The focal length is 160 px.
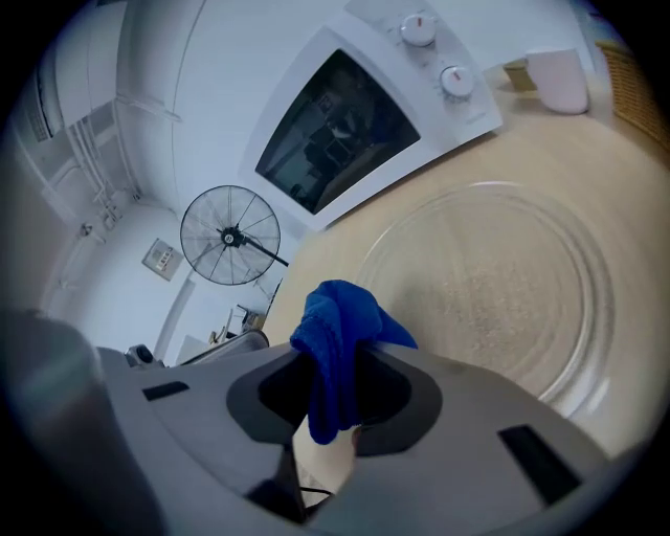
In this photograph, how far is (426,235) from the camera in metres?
0.164

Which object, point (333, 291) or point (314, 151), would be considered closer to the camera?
point (333, 291)

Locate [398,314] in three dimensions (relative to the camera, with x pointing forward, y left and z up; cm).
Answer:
(14.3, -5.8, -4.9)

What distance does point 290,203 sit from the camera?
13.61 inches

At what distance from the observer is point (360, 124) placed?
185mm

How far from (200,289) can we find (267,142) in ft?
9.024

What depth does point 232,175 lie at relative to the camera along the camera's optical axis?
1100 millimetres

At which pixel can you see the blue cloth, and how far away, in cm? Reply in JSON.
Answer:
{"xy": [335, 336], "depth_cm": 9.3}

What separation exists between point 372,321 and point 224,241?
1372mm

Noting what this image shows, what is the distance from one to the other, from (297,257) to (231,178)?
1252mm

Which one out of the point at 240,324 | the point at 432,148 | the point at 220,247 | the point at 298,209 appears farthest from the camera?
the point at 240,324

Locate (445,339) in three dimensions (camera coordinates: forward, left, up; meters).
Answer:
(0.100, -0.082, -0.058)

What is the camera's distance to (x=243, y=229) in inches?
44.74

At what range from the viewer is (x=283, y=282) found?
46.6cm

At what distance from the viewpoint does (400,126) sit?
172 millimetres

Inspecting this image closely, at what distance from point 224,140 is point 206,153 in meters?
0.277

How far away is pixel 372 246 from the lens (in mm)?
230
